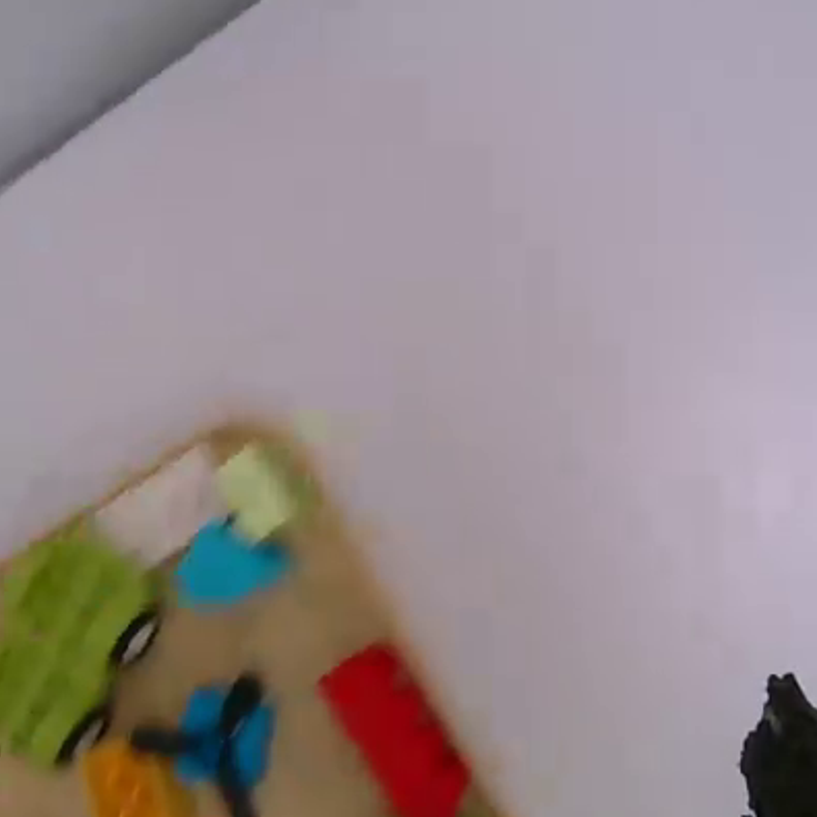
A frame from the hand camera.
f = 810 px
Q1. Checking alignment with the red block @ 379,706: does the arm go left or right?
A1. Right.

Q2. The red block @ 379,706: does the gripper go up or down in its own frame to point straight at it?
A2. Down.

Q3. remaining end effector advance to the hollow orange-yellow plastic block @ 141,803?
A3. ~5.9 inches.

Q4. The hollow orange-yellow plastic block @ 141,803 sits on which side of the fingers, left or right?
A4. Left.

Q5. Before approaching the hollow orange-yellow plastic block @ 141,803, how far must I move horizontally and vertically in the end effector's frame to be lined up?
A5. 3.1 inches to the left, 7.5 inches down.

